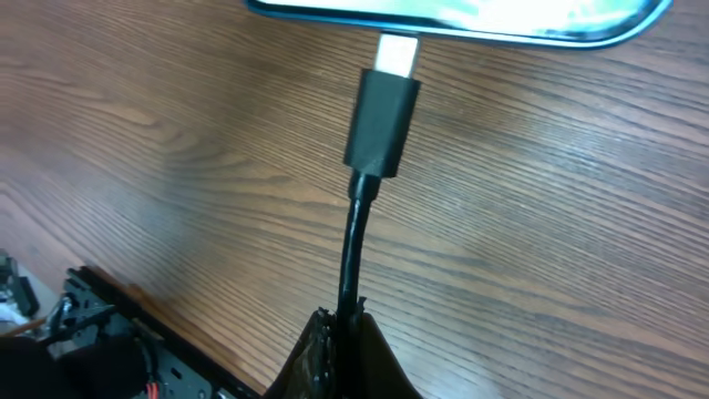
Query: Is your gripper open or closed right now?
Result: Closed, around the cable
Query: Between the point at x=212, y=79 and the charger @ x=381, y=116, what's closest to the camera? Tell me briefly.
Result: The charger @ x=381, y=116 sits closer.
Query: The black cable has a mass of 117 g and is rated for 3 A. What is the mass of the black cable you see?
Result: 117 g
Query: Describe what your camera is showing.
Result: Black gripper fingers are holding a black cable whose plug is at the edge of a flat, shiny device with a blue rim, above a brown wood-grain surface.
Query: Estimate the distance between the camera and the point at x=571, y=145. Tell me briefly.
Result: It's roughly 9.4 inches from the lens.
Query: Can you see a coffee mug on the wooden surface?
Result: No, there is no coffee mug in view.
